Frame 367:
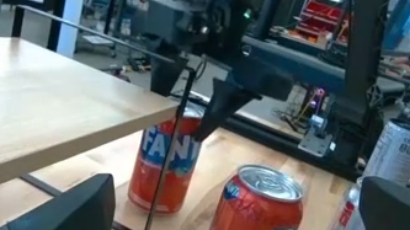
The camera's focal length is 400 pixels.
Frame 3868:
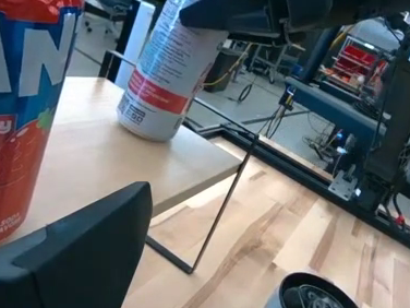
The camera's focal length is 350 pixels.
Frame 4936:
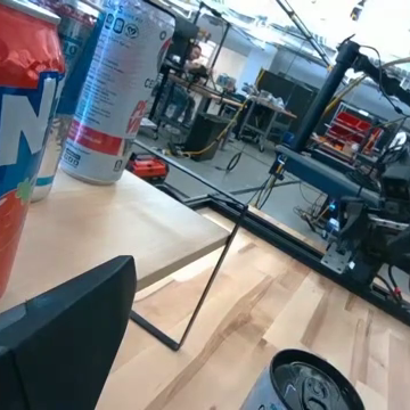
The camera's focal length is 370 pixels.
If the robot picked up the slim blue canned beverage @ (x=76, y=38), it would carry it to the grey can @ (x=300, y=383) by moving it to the right in the frame.
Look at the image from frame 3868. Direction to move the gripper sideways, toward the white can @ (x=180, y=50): left.
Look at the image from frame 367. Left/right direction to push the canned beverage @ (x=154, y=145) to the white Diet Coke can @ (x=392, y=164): right.
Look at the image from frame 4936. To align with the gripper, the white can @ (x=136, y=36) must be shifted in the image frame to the right.
